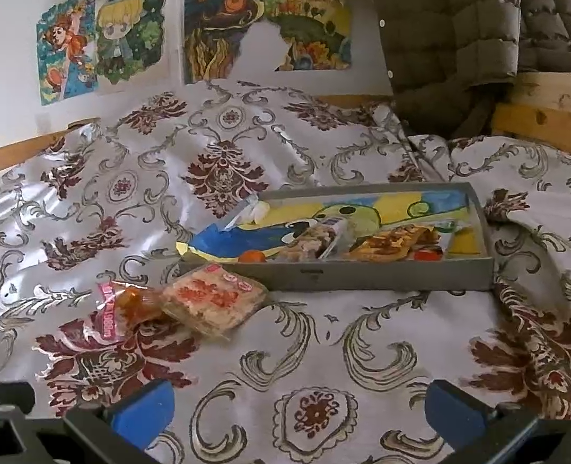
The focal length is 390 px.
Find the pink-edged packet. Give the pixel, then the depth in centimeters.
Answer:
(125, 312), 37.1 centimeters

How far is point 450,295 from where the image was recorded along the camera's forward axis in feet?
1.168

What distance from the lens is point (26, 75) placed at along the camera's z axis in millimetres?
1163

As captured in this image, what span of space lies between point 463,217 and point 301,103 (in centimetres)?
50.5

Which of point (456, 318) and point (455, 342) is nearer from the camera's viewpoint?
point (455, 342)

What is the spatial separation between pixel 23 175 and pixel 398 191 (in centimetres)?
79.0

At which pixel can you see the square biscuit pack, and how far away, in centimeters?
(216, 301), 35.2 centimeters

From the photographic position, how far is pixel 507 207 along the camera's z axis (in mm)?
408

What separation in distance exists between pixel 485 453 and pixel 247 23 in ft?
4.288

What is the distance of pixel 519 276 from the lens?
353 millimetres

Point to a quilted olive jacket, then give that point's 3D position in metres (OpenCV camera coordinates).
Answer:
[459, 19], at (0.348, -0.453, 0.671)

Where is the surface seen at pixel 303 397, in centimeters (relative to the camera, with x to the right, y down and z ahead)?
(1.3, 11.8, 26.4)

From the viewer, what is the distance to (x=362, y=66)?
118.0 centimetres

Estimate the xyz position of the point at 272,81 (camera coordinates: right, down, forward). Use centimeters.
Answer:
(-4.3, -48.4, 120.2)

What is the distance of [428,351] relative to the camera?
28.7cm

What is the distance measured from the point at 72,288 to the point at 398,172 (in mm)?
575

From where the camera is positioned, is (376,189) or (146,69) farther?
(146,69)

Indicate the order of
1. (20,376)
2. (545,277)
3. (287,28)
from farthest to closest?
1. (287,28)
2. (545,277)
3. (20,376)

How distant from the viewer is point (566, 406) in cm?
17.4

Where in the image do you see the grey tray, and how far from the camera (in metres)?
(401, 279), 0.372 metres

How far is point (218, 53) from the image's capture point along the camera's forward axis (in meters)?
1.170

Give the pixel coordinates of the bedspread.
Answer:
(348,359)
